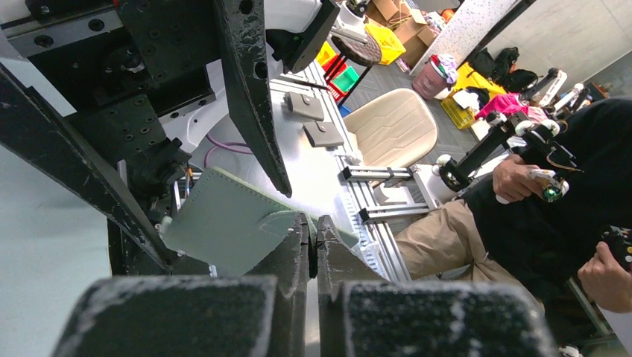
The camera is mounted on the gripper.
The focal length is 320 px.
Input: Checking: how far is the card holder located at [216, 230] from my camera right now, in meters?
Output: approximately 0.18 m
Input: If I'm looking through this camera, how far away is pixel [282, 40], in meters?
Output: approximately 0.41 m
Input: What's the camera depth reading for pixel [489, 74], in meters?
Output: approximately 3.95 m
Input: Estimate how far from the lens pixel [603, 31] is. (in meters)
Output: approximately 3.80 m
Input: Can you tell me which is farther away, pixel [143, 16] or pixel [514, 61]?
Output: pixel [514, 61]
